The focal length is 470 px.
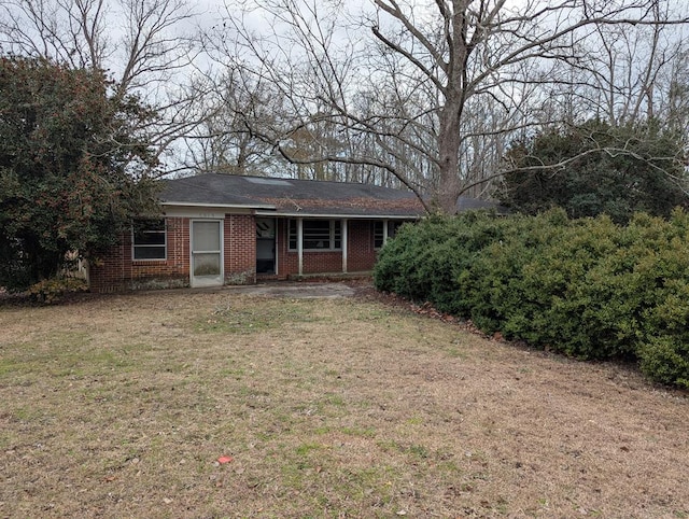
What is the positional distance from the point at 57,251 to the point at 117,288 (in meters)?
2.29

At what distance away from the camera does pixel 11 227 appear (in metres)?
8.97

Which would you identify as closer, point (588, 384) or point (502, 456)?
point (502, 456)

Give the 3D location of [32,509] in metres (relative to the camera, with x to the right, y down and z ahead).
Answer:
(-1.72, 1.38, 2.56)

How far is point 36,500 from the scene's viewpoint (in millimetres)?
2658

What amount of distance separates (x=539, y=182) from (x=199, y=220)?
12080mm

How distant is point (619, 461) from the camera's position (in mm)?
3186

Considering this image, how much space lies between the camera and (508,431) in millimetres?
3660

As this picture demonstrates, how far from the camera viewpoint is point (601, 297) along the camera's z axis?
5.56 m

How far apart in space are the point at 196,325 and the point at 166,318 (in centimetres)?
99

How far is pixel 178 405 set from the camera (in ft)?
13.5

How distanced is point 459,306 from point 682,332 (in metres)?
4.03

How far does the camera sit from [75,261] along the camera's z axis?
10703mm

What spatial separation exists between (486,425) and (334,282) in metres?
11.1

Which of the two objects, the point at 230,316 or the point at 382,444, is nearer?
the point at 382,444

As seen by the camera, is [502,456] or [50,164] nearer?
[502,456]

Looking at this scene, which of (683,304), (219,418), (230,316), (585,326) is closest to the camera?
(219,418)

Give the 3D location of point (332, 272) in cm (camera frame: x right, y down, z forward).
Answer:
(-44, 48, 1645)

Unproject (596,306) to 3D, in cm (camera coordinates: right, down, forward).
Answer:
(304, 56, 562)

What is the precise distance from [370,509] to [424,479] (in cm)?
47

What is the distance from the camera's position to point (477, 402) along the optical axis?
4.30 m

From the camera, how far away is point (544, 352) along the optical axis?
6324 millimetres

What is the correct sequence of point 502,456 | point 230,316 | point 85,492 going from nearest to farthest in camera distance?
point 85,492
point 502,456
point 230,316
